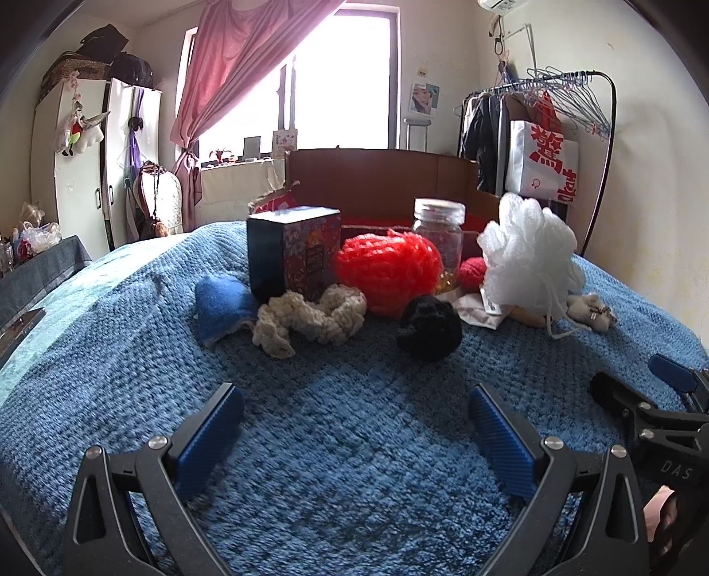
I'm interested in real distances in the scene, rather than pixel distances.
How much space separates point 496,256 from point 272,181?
1.90m

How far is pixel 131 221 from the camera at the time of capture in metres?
1.21

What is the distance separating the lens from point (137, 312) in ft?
0.59

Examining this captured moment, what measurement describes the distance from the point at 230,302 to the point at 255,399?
0.08 meters

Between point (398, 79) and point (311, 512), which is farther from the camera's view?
point (398, 79)

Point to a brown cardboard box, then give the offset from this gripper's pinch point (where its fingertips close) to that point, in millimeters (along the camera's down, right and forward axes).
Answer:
(386, 186), offset (-261, 59, 341)

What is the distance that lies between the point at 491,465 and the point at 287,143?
2.07 metres

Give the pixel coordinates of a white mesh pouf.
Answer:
(530, 257)

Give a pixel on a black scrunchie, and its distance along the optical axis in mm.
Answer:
[428,328], 129 mm

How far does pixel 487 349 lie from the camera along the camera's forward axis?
15.6 centimetres

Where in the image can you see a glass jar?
(439, 231)

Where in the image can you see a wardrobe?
[89, 164]

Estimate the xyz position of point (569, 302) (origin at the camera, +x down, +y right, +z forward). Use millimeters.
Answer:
(-5, 208, 203)

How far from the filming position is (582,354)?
146 mm

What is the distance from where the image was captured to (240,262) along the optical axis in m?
0.27

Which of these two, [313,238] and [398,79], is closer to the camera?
[313,238]

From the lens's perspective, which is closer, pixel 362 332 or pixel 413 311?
pixel 413 311

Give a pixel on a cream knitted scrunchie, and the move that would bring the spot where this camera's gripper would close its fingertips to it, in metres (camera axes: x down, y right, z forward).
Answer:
(310, 319), offset (-0.028, -0.023, 0.014)

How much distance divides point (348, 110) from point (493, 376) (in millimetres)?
2104

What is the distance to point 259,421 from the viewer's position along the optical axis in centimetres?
10.6

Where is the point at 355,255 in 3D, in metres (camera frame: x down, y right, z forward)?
(-0.037, 0.000, 0.189)

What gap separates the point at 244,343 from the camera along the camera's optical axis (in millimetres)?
155

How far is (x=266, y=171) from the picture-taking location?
1.68m
